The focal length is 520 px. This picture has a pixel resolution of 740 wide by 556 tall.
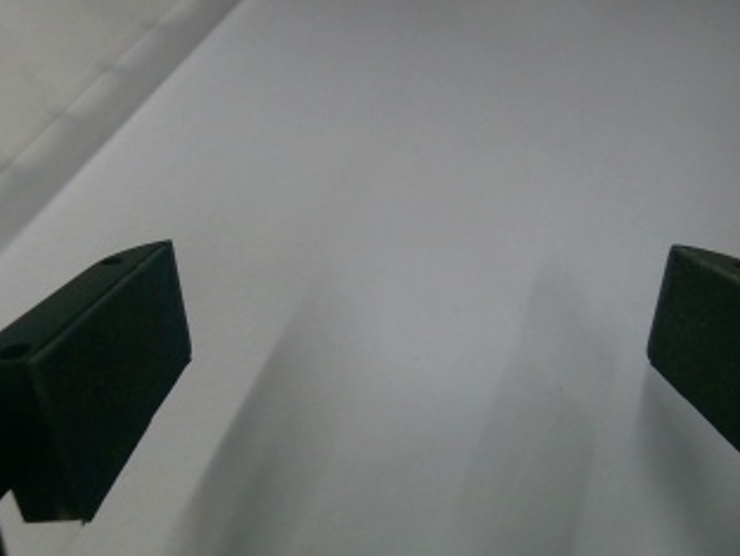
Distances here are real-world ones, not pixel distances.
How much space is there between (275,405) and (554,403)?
0.207 feet

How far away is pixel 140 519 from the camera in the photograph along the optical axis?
0.357 ft

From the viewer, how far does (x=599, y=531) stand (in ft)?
0.328

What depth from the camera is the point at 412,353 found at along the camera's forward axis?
0.122 meters

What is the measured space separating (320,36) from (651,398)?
0.518 feet

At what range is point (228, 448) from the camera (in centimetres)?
11.5

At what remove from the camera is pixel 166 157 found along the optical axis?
161 millimetres

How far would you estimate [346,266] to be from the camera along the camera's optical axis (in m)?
0.136

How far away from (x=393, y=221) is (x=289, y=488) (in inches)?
2.87

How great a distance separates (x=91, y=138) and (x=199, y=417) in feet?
0.346

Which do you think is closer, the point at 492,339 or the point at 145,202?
the point at 492,339

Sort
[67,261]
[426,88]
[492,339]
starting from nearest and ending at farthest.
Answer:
[492,339] → [67,261] → [426,88]

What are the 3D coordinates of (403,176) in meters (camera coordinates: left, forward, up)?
(-0.010, 0.150, 0.030)

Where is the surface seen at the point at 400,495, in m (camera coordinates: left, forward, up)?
(-0.006, 0.107, -0.045)

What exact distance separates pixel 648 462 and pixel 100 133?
0.182 meters

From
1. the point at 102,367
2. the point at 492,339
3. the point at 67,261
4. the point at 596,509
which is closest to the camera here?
the point at 102,367

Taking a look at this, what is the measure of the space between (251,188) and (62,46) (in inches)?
3.14

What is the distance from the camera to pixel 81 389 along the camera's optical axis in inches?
2.64

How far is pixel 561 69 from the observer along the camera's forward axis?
167mm

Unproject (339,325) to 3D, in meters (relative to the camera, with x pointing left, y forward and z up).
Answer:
(0.008, 0.128, -0.012)

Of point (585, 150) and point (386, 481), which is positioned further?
point (585, 150)

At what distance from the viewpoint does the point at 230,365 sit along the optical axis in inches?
4.91

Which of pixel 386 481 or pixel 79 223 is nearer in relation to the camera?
pixel 386 481
